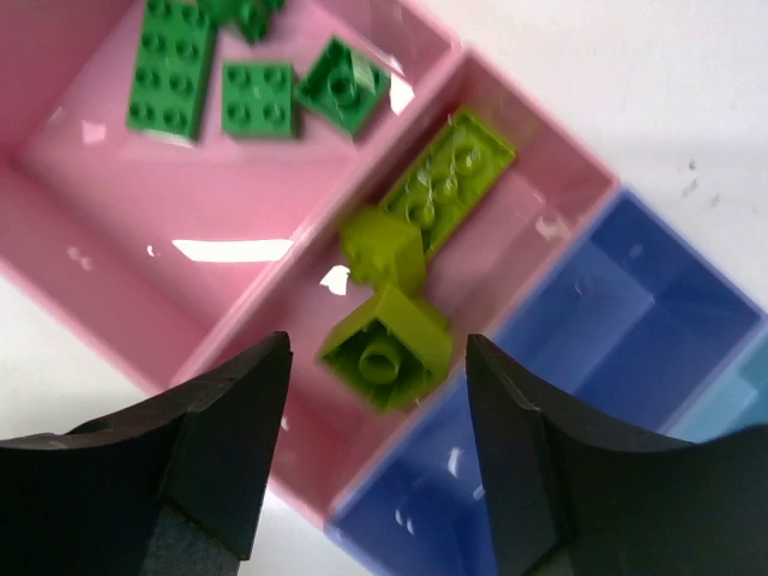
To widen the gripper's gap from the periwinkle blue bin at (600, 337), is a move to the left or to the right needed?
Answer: Left
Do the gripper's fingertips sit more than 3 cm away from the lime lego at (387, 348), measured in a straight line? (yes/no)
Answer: Yes
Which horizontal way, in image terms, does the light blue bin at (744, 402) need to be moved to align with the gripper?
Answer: Left
